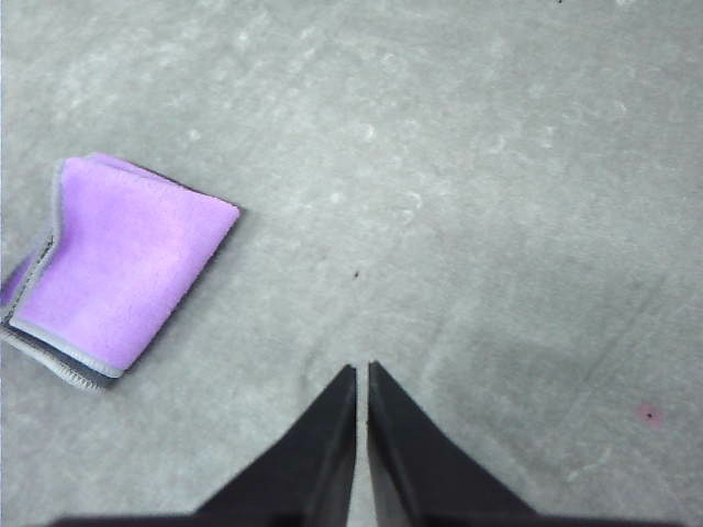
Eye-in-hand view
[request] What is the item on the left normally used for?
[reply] It is normally used for wiping and cleaning surfaces.
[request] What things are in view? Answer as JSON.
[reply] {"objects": ["folded purple cloth", "black gripper fingers"]}
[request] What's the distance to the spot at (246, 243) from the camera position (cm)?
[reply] 30.9 centimeters
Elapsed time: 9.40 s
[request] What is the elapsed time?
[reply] The elapsed time is 9.40 s.
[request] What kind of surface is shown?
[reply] A grey, scuffed flat surface
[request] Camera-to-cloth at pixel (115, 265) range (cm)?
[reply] 31.0 centimeters
